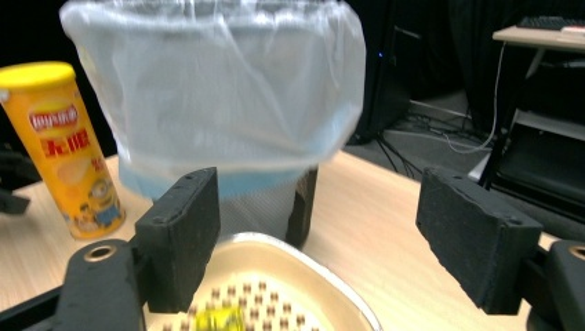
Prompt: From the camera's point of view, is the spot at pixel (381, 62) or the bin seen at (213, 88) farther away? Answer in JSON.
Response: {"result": "spot at pixel (381, 62)"}

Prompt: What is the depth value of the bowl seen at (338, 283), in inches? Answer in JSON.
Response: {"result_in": 8}

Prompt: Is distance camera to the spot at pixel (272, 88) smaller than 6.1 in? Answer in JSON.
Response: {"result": false}

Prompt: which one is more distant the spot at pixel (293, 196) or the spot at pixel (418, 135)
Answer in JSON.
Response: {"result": "spot at pixel (418, 135)"}

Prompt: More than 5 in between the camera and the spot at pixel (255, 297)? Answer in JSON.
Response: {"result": true}

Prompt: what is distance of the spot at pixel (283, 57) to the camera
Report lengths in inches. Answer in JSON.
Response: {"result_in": 8}

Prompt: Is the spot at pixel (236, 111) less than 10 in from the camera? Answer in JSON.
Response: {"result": true}

